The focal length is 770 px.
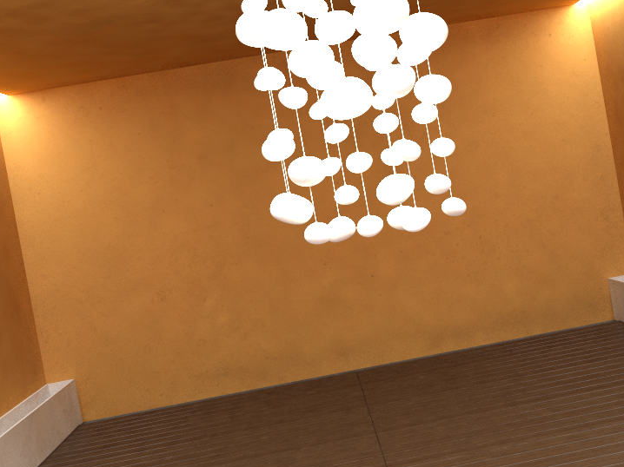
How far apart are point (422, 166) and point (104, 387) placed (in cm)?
352

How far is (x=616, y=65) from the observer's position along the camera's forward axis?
666 centimetres

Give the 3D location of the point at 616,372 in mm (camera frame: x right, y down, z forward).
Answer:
(2194, 1006, 5463)

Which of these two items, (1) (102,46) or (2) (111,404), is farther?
(2) (111,404)

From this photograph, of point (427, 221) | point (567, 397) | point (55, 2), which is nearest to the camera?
point (427, 221)

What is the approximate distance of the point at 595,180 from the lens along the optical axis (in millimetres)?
7109

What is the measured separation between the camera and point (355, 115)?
7.25ft

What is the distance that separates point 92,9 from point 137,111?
231 centimetres

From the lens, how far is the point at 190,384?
23.4 feet

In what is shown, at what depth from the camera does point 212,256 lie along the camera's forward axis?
7.09m

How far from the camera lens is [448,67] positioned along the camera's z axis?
704 cm

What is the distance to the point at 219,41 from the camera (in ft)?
20.3

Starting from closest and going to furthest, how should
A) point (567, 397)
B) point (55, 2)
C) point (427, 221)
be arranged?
point (427, 221)
point (55, 2)
point (567, 397)

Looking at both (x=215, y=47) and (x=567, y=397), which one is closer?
(x=567, y=397)

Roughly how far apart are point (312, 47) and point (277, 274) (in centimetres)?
473

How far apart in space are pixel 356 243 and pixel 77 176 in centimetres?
258

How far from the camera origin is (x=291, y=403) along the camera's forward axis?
6.36 metres

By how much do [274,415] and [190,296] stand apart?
5.08ft

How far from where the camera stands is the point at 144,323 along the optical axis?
23.3 feet

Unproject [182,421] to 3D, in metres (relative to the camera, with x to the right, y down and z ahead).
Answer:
(-1.05, 1.54, 6.45)

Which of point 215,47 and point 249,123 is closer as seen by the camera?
point 215,47

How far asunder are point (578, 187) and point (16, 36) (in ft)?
16.2

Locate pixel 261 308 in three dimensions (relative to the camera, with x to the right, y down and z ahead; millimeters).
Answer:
(-460, 686, 7120)
